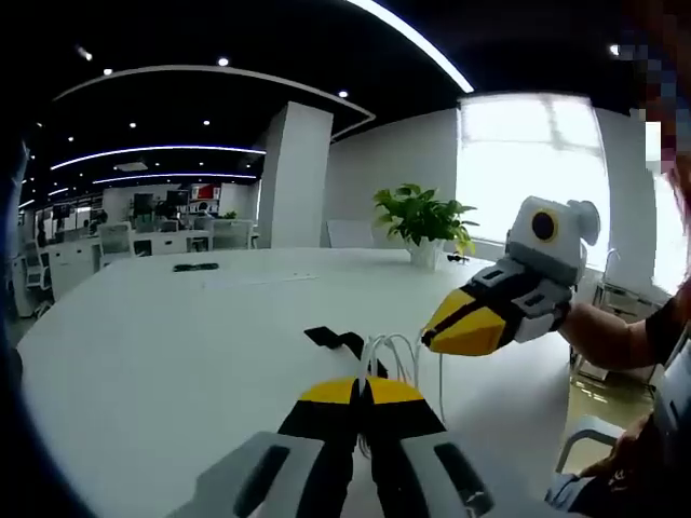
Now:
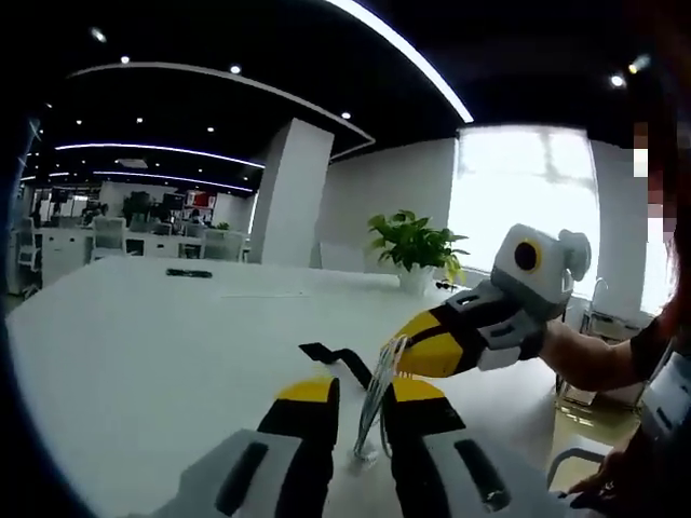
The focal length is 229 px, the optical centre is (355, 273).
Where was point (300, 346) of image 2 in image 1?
[306, 332]
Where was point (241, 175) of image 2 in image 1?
[243, 163]
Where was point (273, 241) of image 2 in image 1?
[281, 224]
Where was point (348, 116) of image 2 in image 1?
[345, 94]
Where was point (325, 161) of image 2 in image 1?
[326, 141]
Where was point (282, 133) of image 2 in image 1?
[279, 117]
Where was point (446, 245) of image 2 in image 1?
[454, 217]
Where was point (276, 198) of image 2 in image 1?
[280, 182]
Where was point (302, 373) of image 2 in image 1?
[307, 360]
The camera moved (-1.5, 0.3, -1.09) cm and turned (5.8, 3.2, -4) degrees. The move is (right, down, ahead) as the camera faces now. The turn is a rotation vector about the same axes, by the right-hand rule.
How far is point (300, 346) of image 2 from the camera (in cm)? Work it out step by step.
Match in image 1: (306, 332)
Lens distortion: small
Without the rotation = (306, 332) rotated by (-5.8, -3.2, 4) degrees = (286, 354)
Shift in x = 286 - 300 = -14 px
Pixels from centre = 286 - 355 = -69 px
Depth = (focal length * move right - pixels from centre * move ahead) / shift = (229 * (-1.5) - (-69) * (-1.09)) / (-14) = (-343.5 - 75.21) / (-14) = -418.71 / (-14) = 29.9 cm
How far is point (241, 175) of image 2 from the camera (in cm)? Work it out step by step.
Match in image 1: (243, 163)
Lens distortion: too large to triangulate
Depth by eye: about 503.8 cm
